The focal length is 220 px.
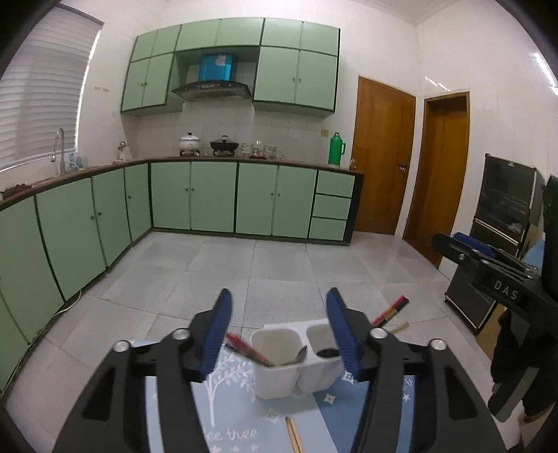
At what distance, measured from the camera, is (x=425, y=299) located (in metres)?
1.387

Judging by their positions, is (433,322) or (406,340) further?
(433,322)

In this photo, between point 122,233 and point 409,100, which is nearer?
point 122,233

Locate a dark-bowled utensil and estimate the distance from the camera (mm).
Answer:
[327,353], 254 mm

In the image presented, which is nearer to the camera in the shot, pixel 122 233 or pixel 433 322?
pixel 433 322

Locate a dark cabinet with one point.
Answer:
[502,222]

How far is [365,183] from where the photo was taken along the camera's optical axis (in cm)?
249.8

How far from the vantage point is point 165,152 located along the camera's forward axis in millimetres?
2233

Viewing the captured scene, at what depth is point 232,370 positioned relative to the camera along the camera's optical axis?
0.330 meters

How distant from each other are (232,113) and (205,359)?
101.16 inches

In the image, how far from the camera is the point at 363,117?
7.118 feet

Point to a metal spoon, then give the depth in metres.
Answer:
(300,353), 0.252 metres

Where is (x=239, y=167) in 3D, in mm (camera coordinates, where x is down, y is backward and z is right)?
(-635, -1866, -365)

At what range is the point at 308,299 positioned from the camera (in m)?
1.359

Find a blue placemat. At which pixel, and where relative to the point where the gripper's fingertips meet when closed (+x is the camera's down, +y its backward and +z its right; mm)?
(241, 418), offset (252, -111, -59)

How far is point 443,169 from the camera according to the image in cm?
193.7

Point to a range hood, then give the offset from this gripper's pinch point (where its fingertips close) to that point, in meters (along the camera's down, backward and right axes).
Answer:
(212, 88), offset (-1.467, -1.500, -0.645)

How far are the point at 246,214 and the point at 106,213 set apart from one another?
1288mm

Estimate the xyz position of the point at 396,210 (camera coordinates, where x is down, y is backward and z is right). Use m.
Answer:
(-0.361, -2.662, 1.651)

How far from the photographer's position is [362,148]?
2325 mm

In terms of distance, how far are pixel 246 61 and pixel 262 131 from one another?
0.938 m

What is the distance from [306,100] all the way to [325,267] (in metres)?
1.549

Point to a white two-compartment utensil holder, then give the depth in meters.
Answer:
(279, 365), 0.252 meters
